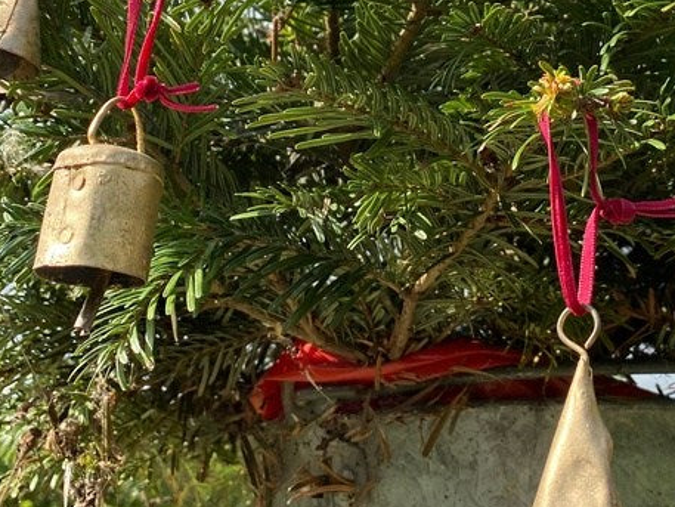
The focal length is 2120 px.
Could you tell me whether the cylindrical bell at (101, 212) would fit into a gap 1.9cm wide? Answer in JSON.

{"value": false}

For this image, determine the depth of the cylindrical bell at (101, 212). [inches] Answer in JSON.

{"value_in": 26.4}

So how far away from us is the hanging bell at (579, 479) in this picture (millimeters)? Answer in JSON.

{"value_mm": 635}

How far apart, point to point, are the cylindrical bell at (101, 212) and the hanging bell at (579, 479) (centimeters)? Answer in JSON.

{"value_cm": 17.4}

